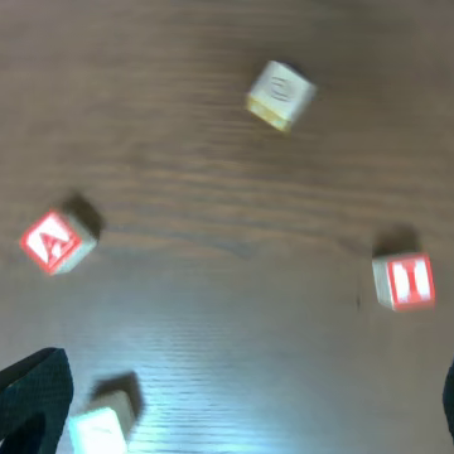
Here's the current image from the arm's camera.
As the wrist camera sees it, which direction, right or left, brings the gripper toward contact with the red cube at pixel x=58, y=241?
Answer:
left
Would a rightward swipe starting at the block at pixel x=280, y=95, as seen by the camera, head toward the red cube at pixel x=58, y=241?
Answer:
no
